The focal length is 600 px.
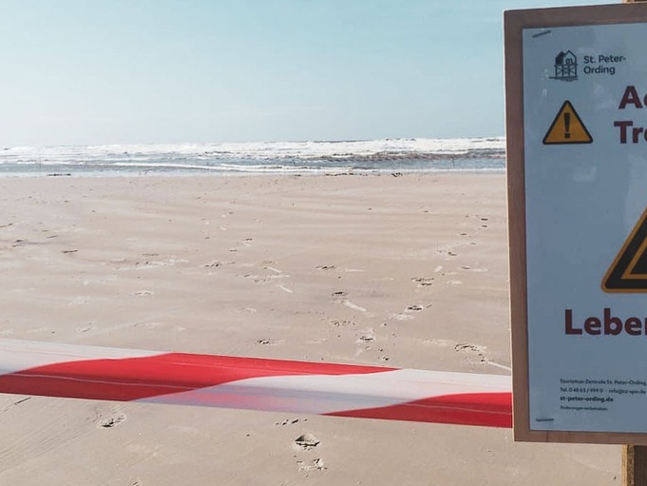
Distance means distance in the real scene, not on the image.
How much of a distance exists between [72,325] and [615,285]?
14.4 ft

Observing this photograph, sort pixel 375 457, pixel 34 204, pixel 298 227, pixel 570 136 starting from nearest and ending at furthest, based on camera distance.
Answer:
pixel 570 136
pixel 375 457
pixel 298 227
pixel 34 204

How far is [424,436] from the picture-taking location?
3091 millimetres

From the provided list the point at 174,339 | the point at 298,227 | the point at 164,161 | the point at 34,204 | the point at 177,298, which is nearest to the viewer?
the point at 174,339

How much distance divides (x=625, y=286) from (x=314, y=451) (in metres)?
2.08

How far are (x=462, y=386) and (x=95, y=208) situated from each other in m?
10.7

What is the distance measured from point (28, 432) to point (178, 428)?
2.49 feet

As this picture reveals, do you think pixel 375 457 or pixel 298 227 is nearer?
pixel 375 457

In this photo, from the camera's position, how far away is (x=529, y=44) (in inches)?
47.0

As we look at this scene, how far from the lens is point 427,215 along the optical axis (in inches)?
384

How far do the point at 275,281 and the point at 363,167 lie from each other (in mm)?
20307

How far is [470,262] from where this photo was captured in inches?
250

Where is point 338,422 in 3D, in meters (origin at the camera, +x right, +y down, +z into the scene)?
(0.09, 0.91, 3.22)

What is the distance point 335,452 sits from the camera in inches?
117

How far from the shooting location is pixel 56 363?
6.66ft

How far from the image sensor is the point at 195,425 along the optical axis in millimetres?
3312

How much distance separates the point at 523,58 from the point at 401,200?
35.5ft

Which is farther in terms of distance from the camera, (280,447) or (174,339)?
(174,339)

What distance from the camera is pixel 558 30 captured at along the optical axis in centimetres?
117

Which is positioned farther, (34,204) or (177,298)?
(34,204)

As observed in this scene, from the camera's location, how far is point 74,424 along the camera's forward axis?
3371 millimetres

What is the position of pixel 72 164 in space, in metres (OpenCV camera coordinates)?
(-14.82, -4.84, 36.66)

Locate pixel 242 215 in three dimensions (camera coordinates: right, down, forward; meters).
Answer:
(-1.34, -0.50, 10.31)
